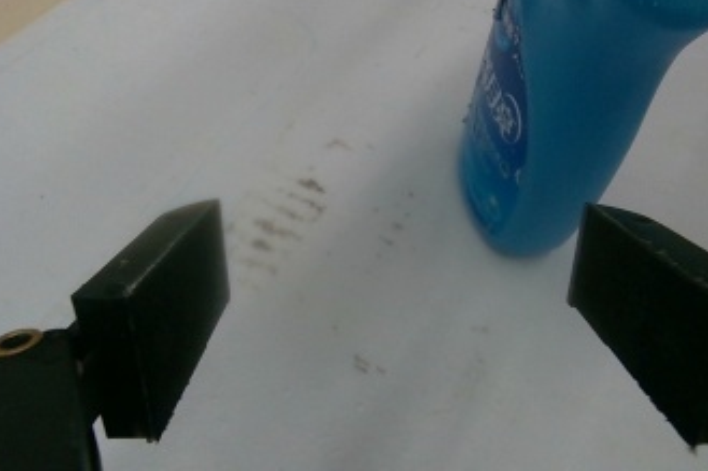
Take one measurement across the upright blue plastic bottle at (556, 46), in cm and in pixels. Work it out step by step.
True span ≈ 7.1 cm
Opposite edges: (498, 2), (644, 112)
Span in the image = √((644 − 498)² + (112 − 2)²) = 183 px
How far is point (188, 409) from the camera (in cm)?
20.5
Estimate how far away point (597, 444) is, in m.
0.20
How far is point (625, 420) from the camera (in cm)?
20.1
